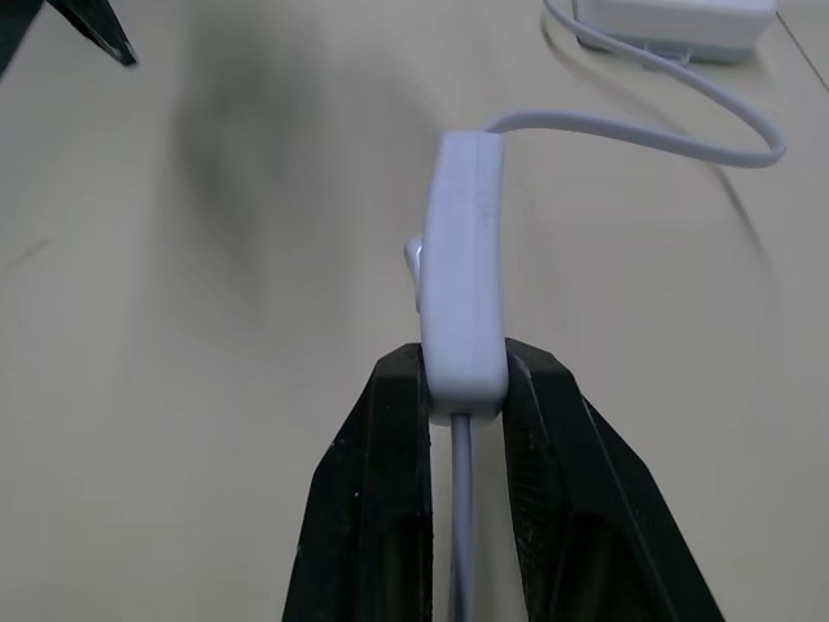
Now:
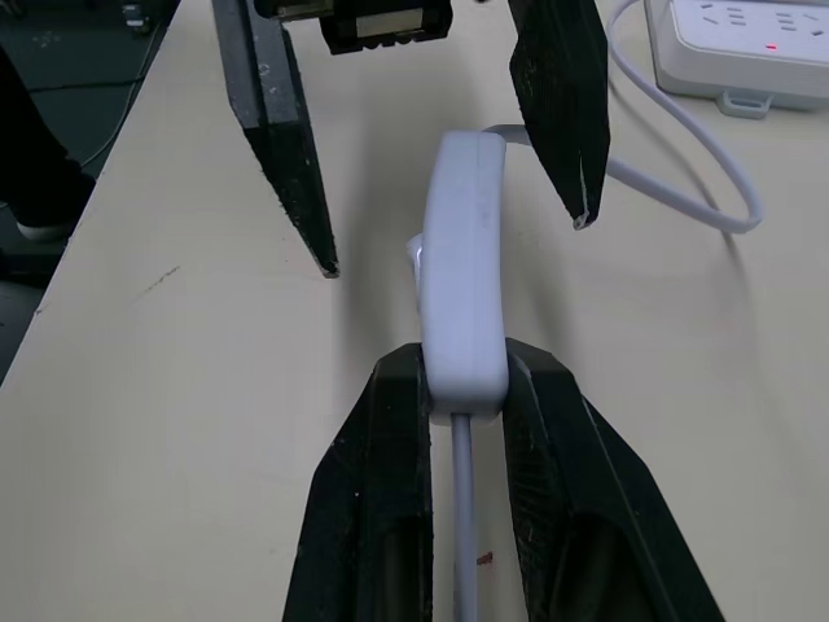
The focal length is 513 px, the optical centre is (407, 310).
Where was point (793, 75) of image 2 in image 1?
[710, 25]
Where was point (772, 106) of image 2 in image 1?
[692, 60]
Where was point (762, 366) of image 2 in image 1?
[678, 317]
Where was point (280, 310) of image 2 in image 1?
[162, 281]
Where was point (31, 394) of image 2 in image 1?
out of view
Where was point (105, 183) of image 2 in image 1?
out of view
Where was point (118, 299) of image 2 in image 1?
out of view
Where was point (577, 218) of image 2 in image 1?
moved
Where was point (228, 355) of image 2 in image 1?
[101, 331]
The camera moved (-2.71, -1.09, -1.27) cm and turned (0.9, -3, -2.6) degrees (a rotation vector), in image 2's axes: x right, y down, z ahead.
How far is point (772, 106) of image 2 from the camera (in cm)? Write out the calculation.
In image 1: (692, 60)
Lens distortion: small
Corrected for the turn = (692, 60) rotated by (-0.9, 3, 2.6) degrees = (737, 76)
Disparity in x = 737 − 772 = -35 px
Pixels from centre = 737 − 407 = 330 px
Depth = (focal length × move right − pixels from centre × move ahead) ÷ disparity = (513 × (-2.71) − 330 × (-1.27)) ÷ (-35) = (-1390.23 − (-419.1)) ÷ (-35) = -971.13 ÷ (-35) = 27.7 cm
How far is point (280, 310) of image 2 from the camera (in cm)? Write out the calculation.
In image 1: (162, 281)
Lens distortion: small
Corrected for the turn = (162, 281) rotated by (-0.9, 3, 2.6) degrees = (196, 279)
Disparity in x = 196 − 280 = -84 px
Pixels from centre = 196 − 407 = -211 px
Depth = (focal length × move right − pixels from centre × move ahead) ÷ disparity = (513 × (-2.71) − (-211) × (-1.27)) ÷ (-84) = (-1390.23 − 267.97) ÷ (-84) = -1658.2 ÷ (-84) = 19.7 cm
